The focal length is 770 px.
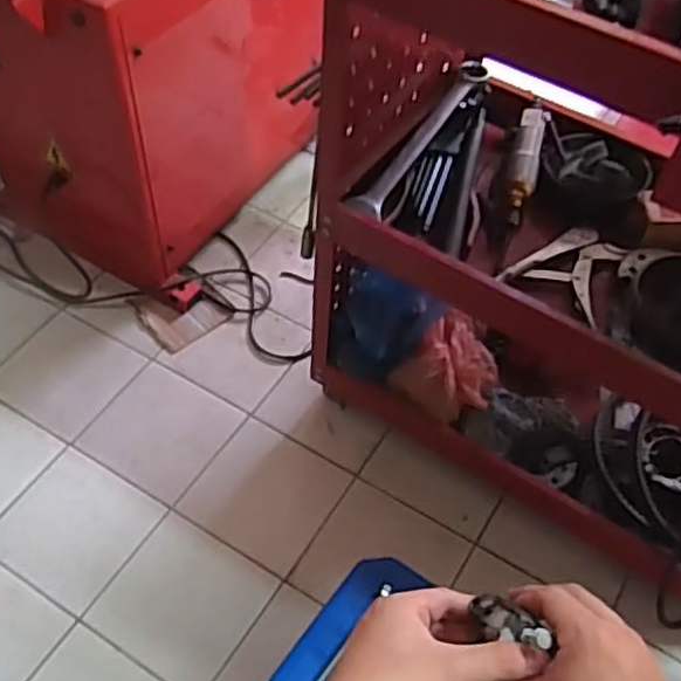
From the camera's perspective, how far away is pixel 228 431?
1213 millimetres

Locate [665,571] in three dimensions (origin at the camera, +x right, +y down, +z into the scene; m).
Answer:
(0.425, 0.310, 1.015)

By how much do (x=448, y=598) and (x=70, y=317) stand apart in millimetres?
1024

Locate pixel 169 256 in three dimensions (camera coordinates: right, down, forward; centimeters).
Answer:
(-30.3, -14.0, 134.0)

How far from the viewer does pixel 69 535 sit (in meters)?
1.077

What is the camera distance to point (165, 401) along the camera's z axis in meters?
1.235

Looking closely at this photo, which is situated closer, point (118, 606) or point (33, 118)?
point (118, 606)

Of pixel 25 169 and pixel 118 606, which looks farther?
pixel 25 169

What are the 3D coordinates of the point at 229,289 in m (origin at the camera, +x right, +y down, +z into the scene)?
(-0.208, -0.087, 1.413)

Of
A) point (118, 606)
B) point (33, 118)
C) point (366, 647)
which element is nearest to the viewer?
point (366, 647)

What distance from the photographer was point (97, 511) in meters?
1.103

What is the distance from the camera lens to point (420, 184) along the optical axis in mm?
1009

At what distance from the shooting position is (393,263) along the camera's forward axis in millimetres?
980

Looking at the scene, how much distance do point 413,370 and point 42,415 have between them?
1.974 ft

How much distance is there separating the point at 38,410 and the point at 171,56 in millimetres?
904

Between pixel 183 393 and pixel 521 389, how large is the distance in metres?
0.547

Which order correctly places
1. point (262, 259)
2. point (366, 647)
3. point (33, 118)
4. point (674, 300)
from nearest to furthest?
point (366, 647) < point (674, 300) < point (33, 118) < point (262, 259)

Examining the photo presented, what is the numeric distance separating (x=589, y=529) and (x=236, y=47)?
4.757 ft

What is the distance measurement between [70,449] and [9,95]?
575 millimetres

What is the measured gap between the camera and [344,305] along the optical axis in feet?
3.643

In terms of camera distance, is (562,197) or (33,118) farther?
(33,118)

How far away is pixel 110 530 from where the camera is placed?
1.088 meters

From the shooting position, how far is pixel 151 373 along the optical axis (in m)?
1.267
